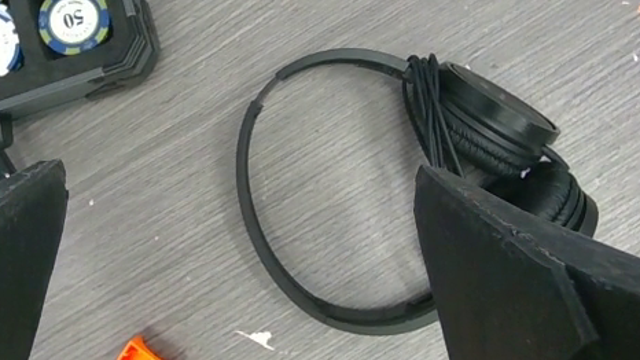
Operator: Scanning the gripper right-to-left across the camera view, does it line up with the slim black on-ear headset after or before crossing where it is now?
[A] after
[B] before
Robot: B
Operator: To line up the gripper with the slim black on-ear headset, which way, left or right, should the gripper be moved in the camera's view?
[A] left
[B] right
Robot: B
